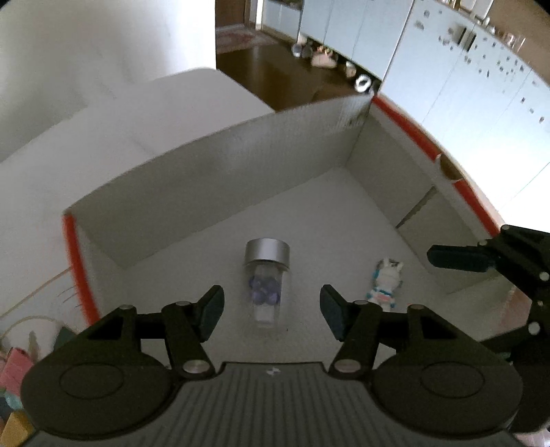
Need to know if the point at (267, 155) is further from the camera than the point at (472, 170).
Answer:
No.
From the camera, how far is the point at (298, 161) in m? Round it. Leave out the unit.
Answer:
0.26
Looking at this photo, what's the depth of the point at (101, 99) in m? Round it. Leave out the unit.
Answer:
0.81
What's the distance between the point at (154, 67) and the point at (472, 170) in m? Round it. Leave out the unit.
Answer:
1.87
Which lies at a shorter distance from the camera: the point at (173, 345) or the point at (250, 330)?
Answer:
point at (173, 345)
Tell me how far into the scene the point at (154, 67) sits, measured from the camera. Use m. Round it. Leave out the unit.
Answer:
0.86
